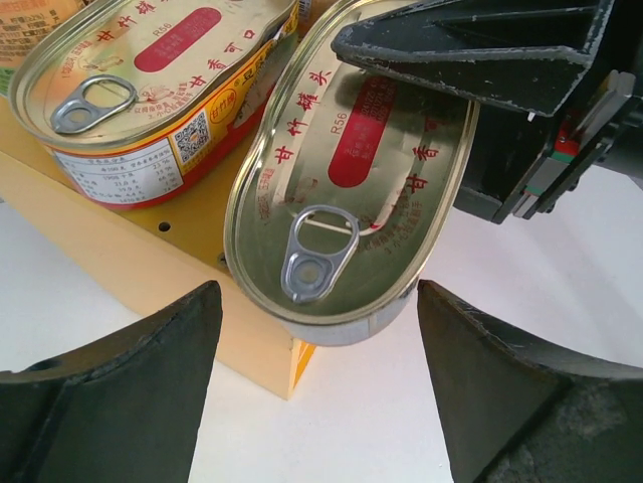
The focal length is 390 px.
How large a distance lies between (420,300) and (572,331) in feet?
1.67

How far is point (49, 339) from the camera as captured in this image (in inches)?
18.46

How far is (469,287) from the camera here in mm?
554

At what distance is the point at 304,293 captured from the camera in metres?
0.11

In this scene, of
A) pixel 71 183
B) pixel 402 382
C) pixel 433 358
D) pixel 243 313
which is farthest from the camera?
pixel 402 382

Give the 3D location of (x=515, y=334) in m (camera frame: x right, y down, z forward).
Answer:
(0.045, 0.022, 0.092)

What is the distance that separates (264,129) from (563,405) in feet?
0.41

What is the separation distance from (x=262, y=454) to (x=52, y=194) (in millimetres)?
362

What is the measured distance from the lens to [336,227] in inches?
4.86

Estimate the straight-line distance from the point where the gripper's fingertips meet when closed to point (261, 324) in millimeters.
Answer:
68

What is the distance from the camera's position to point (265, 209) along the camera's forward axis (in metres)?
0.13

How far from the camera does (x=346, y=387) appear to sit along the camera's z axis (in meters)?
0.48

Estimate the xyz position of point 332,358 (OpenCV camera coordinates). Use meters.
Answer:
(0.009, 0.146, 0.491)

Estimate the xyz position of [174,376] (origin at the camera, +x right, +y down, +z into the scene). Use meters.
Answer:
(-0.039, 0.035, 0.101)

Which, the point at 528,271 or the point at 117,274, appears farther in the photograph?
the point at 528,271

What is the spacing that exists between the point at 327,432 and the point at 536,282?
14.38 inches

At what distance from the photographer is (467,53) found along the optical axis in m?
0.12

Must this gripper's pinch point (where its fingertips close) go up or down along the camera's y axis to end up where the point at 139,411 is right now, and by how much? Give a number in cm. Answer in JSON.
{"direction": "down", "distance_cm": 1.7}

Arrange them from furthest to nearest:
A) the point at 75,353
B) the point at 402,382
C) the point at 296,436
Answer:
the point at 402,382 → the point at 296,436 → the point at 75,353

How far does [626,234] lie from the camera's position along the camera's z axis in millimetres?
623

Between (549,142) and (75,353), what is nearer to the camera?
(75,353)

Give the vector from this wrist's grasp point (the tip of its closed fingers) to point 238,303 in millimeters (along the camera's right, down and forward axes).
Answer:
(-40, 11, 42)

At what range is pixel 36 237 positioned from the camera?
1.729ft

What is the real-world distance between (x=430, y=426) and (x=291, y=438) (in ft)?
0.54

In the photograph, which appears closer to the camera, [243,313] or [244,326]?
[243,313]

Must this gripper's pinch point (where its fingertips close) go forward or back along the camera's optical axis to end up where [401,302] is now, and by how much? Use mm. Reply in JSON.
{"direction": "back", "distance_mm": 24}

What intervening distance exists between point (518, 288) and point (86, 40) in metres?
0.57
